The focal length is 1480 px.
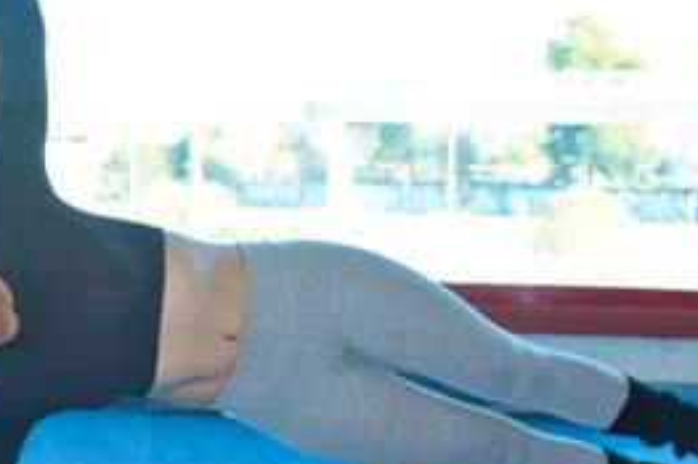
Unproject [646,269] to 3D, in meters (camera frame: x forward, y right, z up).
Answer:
(4.57, 0.91, -0.11)

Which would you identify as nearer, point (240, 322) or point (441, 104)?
point (240, 322)

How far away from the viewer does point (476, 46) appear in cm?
459

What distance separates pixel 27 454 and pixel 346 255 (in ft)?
4.61

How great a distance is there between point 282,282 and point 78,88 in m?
2.24

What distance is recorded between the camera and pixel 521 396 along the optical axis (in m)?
2.75

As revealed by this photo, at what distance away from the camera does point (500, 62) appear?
15.1 feet

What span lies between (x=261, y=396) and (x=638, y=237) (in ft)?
7.82

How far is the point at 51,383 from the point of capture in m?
2.33

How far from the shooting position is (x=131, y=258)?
2.41 metres

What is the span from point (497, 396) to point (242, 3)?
2.14m

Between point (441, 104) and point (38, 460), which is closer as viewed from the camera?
point (38, 460)

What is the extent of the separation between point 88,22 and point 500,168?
1350mm

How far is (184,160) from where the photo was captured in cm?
463

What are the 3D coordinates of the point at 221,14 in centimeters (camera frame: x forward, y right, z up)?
(453, -39, 67)

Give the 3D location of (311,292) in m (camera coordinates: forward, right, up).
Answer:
(2.52, -0.06, -0.10)

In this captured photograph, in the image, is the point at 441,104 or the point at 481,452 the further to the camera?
the point at 441,104

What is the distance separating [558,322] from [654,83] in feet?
2.92

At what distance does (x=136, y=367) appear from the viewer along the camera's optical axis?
238cm

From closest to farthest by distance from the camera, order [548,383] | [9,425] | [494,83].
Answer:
[9,425] → [548,383] → [494,83]

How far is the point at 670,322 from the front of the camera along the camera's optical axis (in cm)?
423

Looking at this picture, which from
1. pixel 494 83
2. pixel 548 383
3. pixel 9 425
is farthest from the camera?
pixel 494 83

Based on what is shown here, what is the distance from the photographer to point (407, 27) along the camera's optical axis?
4.58 meters
